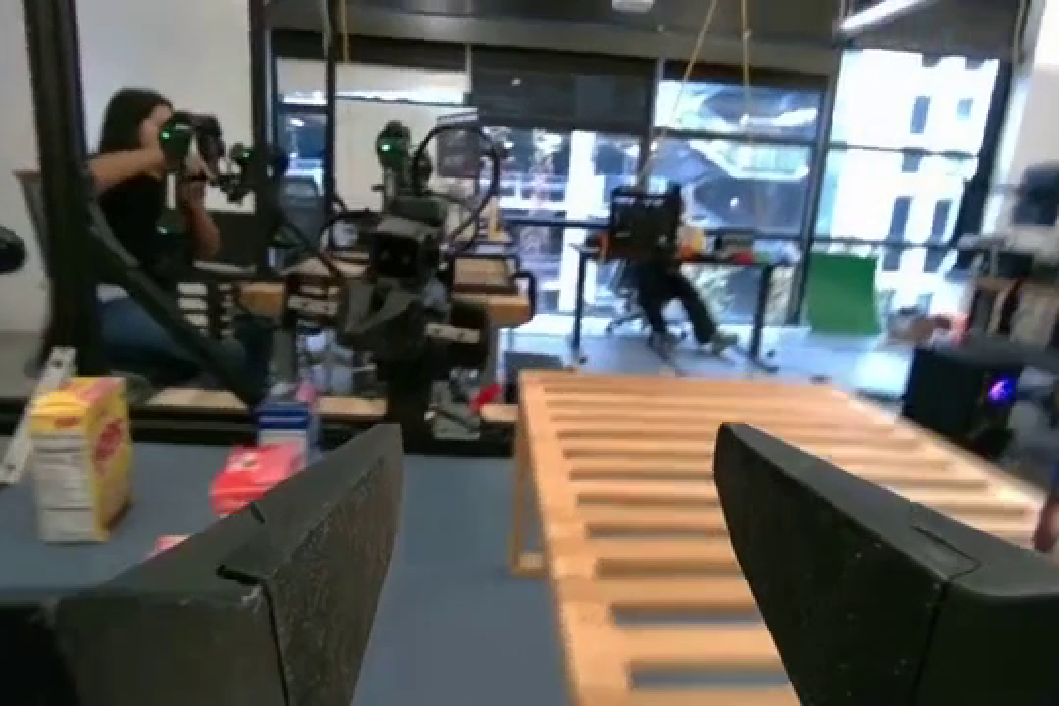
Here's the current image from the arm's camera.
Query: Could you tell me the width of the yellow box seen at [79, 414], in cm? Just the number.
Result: 7.8
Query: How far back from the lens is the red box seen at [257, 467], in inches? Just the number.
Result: 15.8
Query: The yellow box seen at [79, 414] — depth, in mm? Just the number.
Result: 489
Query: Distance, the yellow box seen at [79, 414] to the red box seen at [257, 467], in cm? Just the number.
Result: 19.8
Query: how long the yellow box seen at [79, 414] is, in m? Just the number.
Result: 0.134
